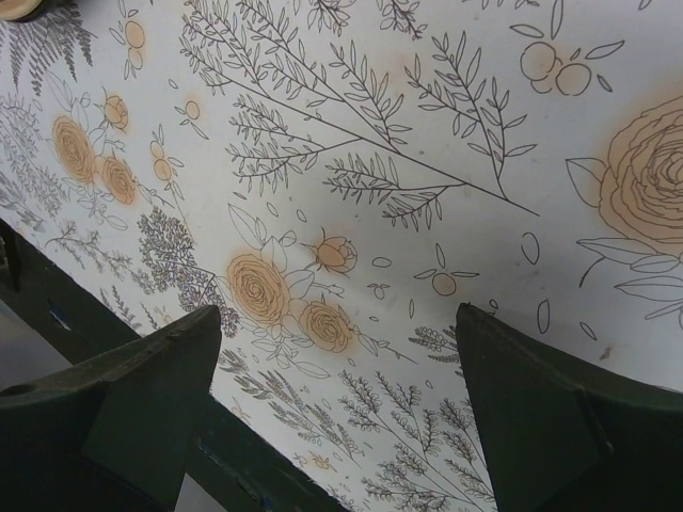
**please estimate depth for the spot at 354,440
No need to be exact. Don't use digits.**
Twenty-two centimetres

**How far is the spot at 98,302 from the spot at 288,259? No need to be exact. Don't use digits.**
Twenty centimetres

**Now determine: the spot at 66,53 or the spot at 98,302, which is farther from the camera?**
The spot at 98,302

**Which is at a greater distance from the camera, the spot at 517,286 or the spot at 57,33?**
The spot at 57,33

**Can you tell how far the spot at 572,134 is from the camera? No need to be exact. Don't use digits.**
Twelve centimetres

